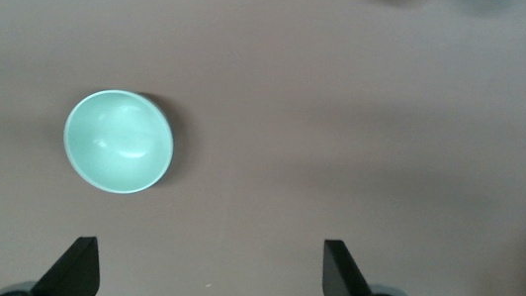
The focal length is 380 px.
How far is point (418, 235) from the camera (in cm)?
54.3
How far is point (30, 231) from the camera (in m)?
0.576
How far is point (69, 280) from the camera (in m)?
0.124
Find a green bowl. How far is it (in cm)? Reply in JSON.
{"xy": [117, 134], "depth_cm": 52.2}
